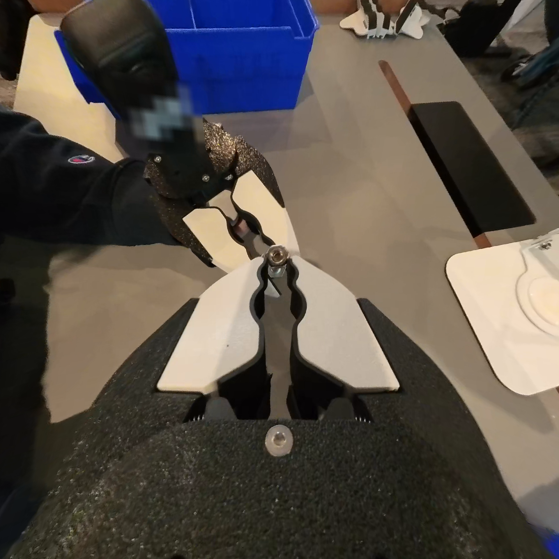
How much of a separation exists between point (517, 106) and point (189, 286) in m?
2.455

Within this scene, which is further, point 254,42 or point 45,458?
point 254,42

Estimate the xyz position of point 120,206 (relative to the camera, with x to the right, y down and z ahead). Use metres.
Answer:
(-0.148, -0.067, 0.217)

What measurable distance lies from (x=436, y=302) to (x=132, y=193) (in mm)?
350

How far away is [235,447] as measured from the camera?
4.7cm

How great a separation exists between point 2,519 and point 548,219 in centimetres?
68.1

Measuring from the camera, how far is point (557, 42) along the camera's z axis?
1.272 m

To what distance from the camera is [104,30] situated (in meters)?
0.102

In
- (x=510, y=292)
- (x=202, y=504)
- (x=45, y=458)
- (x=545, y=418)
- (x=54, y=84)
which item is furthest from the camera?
(x=54, y=84)

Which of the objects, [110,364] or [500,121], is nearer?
[110,364]

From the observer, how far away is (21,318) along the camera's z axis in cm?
23.5

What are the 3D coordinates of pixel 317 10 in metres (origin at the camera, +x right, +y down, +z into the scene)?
(0.077, -0.538, 0.469)

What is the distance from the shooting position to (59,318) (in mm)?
238

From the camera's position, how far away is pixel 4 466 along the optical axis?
0.195m

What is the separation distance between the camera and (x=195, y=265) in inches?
10.63

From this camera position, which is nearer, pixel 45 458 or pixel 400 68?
pixel 45 458

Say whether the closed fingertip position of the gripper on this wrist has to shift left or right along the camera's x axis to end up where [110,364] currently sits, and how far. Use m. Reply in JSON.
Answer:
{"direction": "left", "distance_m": 0.164}

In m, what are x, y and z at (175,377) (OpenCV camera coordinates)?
(-0.029, 0.027, 0.065)

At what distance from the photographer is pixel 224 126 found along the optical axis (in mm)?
348

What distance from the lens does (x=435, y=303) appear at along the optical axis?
0.925ft

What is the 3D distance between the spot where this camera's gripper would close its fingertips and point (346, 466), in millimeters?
109

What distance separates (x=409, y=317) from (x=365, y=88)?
0.400 meters

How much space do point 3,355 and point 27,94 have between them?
36.4cm

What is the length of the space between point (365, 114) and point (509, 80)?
228.7cm

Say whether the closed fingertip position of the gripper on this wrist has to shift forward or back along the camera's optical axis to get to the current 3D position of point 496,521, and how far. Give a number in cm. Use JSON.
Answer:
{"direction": "back", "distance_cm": 10.2}

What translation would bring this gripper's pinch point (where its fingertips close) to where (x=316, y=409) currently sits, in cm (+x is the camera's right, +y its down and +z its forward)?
(3.6, 13.8, 8.8)

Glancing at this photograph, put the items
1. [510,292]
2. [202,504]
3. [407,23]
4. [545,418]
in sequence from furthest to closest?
[407,23] > [510,292] > [545,418] > [202,504]
